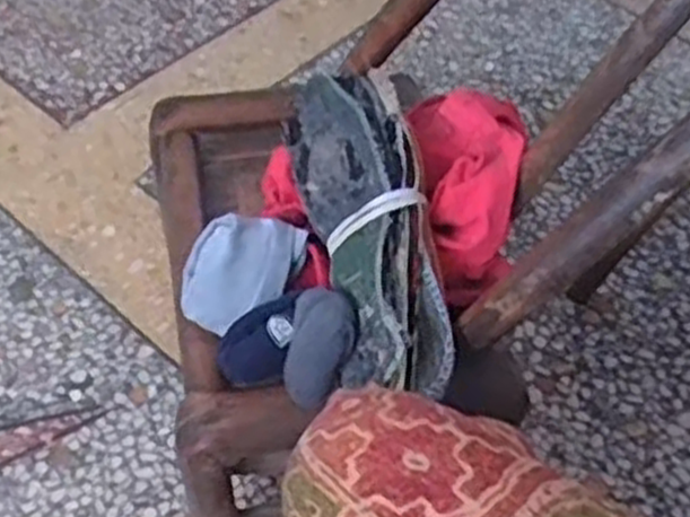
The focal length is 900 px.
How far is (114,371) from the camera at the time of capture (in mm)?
1015

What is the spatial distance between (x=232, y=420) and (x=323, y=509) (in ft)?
0.76

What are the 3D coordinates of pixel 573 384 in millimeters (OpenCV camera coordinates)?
(259, 143, 1027)

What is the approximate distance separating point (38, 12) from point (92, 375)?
27.05 inches

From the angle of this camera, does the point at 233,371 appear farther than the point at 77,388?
No

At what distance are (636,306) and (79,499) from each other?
26.52 inches

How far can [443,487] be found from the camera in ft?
1.36

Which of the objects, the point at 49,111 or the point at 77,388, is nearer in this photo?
the point at 77,388

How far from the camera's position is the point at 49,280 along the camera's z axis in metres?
1.09

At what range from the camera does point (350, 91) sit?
68.3 cm

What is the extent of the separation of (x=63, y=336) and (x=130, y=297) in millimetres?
93

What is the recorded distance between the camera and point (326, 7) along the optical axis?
4.712 ft

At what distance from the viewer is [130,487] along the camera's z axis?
36.59 inches

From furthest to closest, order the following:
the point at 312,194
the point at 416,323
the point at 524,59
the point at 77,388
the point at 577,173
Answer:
the point at 524,59, the point at 577,173, the point at 77,388, the point at 312,194, the point at 416,323

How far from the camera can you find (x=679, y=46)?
4.525ft

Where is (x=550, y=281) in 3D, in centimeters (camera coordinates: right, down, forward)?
(13.3, 1.5, 58.3)

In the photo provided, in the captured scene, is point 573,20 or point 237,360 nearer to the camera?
point 237,360

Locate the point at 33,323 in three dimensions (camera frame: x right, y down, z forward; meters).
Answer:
(-0.364, 0.076, 1.051)

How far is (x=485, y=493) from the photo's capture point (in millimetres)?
413

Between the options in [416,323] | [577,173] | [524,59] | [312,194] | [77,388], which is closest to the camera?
[416,323]

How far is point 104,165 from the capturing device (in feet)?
3.99

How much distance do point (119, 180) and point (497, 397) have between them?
70.1 cm

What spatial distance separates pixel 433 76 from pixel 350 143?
2.321 feet
